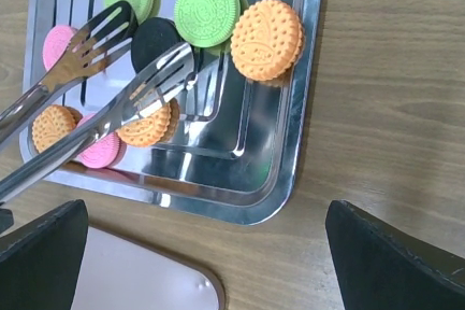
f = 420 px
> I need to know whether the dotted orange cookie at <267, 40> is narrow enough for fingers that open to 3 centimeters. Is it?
Nope.
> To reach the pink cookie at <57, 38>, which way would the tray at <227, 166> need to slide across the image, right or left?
left
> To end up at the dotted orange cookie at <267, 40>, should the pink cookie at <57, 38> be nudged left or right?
right
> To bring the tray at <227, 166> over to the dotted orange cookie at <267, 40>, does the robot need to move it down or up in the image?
up
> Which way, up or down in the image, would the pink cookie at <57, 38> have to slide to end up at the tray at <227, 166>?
down
